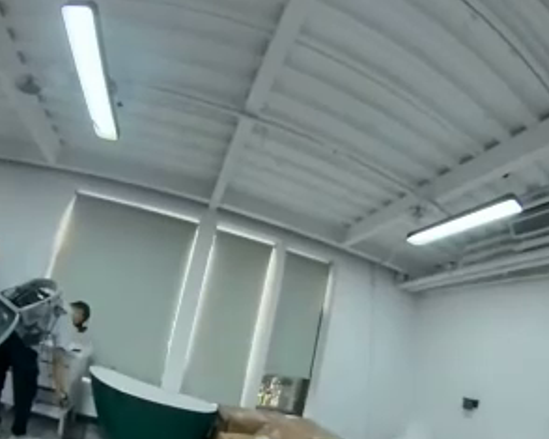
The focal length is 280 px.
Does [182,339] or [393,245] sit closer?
[182,339]

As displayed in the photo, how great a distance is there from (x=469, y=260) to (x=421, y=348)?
4.399ft

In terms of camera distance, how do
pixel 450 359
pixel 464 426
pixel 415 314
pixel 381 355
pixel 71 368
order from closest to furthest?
pixel 71 368 < pixel 464 426 < pixel 450 359 < pixel 381 355 < pixel 415 314

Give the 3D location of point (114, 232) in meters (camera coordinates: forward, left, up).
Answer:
(2.834, 1.730, -0.065)

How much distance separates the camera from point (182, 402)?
78.41 inches

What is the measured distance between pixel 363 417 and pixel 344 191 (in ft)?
8.937

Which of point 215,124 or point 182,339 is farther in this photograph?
point 182,339

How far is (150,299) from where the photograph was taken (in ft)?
8.846

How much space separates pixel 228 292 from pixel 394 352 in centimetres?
240.3

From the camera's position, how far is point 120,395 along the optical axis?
1637 millimetres

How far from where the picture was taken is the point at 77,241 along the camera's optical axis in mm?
2633

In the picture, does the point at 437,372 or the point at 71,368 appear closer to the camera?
the point at 71,368

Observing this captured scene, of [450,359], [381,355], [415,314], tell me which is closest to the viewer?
[450,359]

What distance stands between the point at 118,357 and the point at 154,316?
578 mm

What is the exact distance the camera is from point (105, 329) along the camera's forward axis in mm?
2389

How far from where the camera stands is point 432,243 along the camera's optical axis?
3.279 meters

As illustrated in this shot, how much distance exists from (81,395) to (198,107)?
8.911 feet

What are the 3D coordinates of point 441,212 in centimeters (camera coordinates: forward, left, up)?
(235.2, -141.4, 12.5)

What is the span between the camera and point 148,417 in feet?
5.389

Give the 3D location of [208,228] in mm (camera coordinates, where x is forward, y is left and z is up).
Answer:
(3202, 747, -89)

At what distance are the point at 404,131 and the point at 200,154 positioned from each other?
170.7cm

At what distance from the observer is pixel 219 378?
2.639 metres

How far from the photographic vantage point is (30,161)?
8.402 feet
